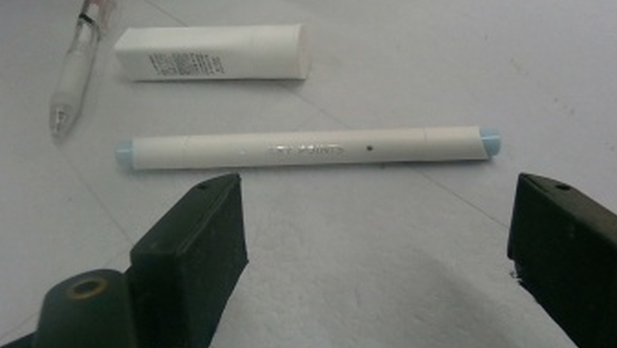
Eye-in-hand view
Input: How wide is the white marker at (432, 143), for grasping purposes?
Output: It measures about 1.2 cm.
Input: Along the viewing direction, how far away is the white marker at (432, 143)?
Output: Roughly 15.0 cm from the viewpoint.
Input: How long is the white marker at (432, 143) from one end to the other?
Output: 14.7 cm.
